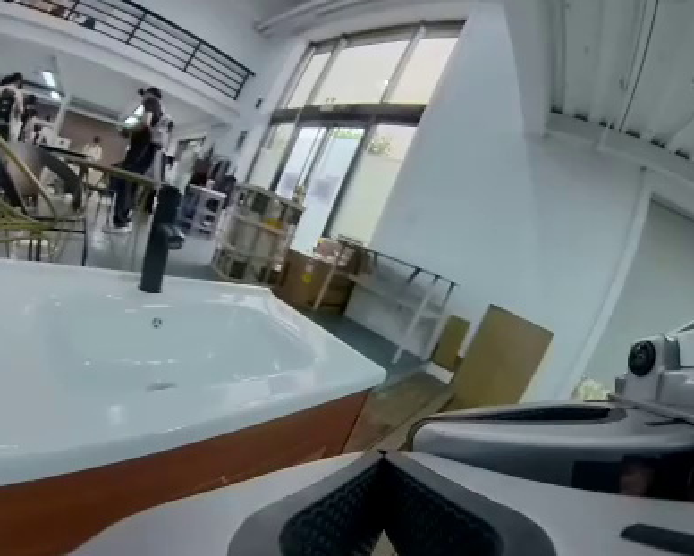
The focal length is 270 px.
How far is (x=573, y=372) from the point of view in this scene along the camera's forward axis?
1652mm

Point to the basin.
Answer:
(95, 358)

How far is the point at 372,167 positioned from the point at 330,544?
3.606m

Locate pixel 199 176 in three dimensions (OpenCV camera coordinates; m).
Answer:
(-2.627, -1.855, 4.547)

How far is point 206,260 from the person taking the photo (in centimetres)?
289.9

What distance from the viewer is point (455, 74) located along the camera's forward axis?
8.531ft

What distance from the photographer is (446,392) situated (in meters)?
1.952

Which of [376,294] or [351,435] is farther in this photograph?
[376,294]

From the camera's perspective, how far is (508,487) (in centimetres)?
5.8

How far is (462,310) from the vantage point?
2.267 meters

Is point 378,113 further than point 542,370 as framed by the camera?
Yes

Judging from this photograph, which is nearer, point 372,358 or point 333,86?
point 372,358

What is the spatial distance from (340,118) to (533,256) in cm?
325.2

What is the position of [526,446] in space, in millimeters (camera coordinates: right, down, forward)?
(55, 51, 62)

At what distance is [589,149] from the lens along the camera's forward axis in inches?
70.40

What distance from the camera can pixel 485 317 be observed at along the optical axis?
2143mm

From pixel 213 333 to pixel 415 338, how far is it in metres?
2.084

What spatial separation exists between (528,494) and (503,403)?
2.445m
